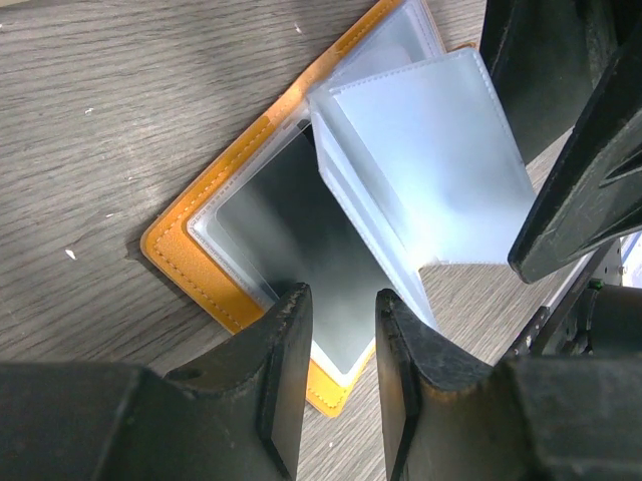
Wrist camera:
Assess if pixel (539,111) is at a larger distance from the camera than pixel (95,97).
Yes
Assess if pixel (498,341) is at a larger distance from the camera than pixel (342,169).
Yes
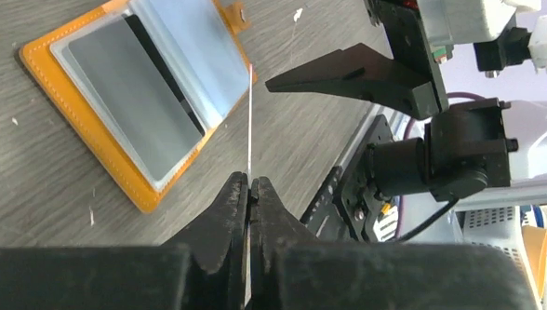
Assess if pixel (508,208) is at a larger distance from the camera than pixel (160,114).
Yes
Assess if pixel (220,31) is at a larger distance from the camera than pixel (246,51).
No
